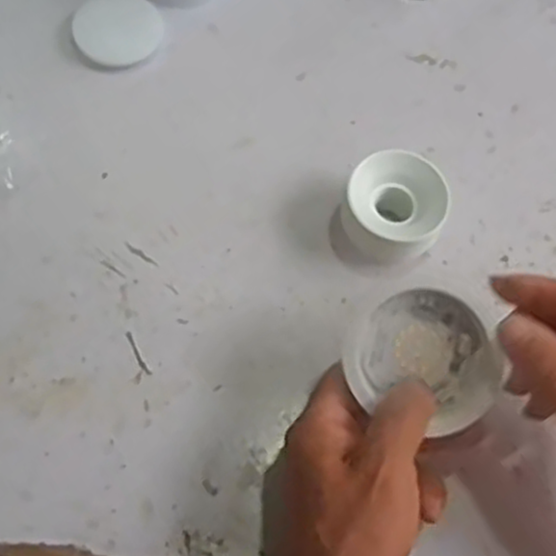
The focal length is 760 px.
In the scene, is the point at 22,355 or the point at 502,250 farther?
the point at 502,250

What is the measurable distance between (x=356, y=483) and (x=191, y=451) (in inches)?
4.43

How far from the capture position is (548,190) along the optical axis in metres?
0.493

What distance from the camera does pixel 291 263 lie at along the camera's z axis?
46.0 cm

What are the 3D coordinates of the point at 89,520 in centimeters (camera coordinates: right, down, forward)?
(-9.4, 11.7, 39.9)

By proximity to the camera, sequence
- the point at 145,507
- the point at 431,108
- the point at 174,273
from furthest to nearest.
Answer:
1. the point at 431,108
2. the point at 174,273
3. the point at 145,507

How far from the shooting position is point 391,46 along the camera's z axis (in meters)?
0.526

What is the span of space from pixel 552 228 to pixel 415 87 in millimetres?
129

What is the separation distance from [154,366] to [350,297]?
0.117 m

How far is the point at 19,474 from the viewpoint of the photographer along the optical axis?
40.5cm

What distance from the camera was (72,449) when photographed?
1.343ft

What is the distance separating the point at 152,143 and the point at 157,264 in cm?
8.5

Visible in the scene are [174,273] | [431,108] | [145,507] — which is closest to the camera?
[145,507]

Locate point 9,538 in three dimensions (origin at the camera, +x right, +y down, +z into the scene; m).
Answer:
(-0.131, 0.123, 0.392)

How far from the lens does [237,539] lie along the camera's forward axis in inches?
15.79

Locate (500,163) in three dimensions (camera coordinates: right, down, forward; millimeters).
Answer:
(144, -76, 496)

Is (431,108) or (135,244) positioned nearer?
(135,244)

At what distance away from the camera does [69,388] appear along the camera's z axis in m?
0.420

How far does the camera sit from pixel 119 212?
46.0 centimetres

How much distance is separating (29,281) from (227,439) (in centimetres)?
14.3

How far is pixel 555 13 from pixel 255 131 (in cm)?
24.8

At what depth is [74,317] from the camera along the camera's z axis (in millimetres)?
434
